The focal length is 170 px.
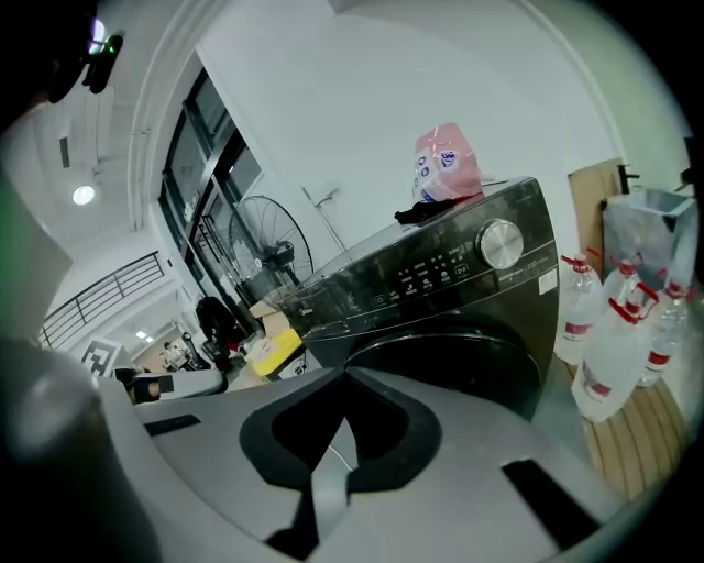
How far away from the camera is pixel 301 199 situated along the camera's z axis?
3.392ft

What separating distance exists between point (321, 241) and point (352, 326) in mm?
886

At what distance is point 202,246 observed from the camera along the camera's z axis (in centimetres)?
244.3

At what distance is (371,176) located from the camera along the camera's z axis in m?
0.84

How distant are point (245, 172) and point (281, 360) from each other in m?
2.05

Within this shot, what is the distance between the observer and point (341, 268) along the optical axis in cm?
29.4

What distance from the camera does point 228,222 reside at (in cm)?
190.4

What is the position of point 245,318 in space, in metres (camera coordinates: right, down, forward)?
(-1.948, 0.634, 2.803)

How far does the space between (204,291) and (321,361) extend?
168.60 inches

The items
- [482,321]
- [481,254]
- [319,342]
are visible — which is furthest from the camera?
[319,342]

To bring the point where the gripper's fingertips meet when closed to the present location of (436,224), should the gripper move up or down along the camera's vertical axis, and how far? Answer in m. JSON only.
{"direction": "up", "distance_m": 0.134}

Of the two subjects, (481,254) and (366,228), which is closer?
(481,254)

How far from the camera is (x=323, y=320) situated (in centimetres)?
37.4

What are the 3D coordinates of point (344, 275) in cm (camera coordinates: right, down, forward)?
(-0.8, -1.6, 29.2)

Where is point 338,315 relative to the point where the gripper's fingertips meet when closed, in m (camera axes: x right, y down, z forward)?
(-0.017, 0.011, 0.238)

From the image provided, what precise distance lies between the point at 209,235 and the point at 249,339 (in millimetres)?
1874

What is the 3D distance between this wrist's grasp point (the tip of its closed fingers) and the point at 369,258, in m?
0.18

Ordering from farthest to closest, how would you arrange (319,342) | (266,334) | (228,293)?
(228,293), (266,334), (319,342)

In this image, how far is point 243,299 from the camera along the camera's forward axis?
2.38m

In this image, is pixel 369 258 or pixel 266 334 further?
pixel 266 334

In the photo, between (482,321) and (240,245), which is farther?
(240,245)

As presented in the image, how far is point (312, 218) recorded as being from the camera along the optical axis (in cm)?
106.1

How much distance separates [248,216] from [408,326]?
216.5cm

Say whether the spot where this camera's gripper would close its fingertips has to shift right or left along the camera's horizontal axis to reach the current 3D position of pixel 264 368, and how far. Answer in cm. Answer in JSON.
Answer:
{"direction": "left", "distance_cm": 48.5}

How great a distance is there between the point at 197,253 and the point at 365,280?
3.74 metres

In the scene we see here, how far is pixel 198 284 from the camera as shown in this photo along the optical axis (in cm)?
312.4

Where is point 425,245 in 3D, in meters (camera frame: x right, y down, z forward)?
(0.106, -0.055, 0.219)
